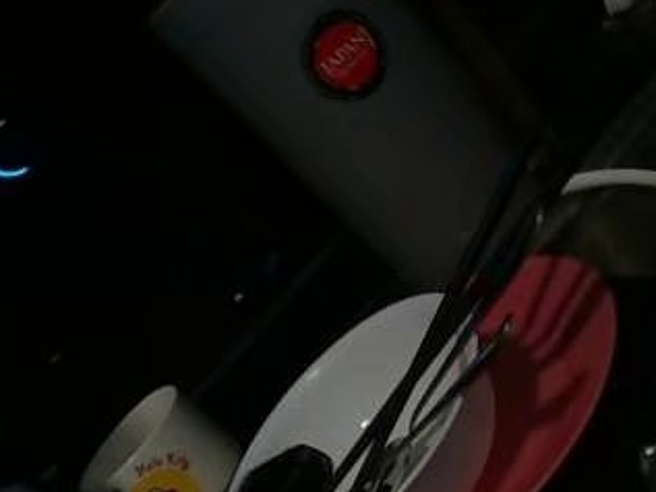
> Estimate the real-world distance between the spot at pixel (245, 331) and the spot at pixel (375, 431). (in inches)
10.0 in
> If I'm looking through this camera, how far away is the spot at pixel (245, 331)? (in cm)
61.0 cm
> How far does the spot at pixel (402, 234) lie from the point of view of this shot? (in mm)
503 mm
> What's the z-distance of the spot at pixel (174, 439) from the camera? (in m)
0.489 m
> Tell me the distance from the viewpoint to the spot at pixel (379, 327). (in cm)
43.0 cm
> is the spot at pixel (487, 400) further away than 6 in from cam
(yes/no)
yes
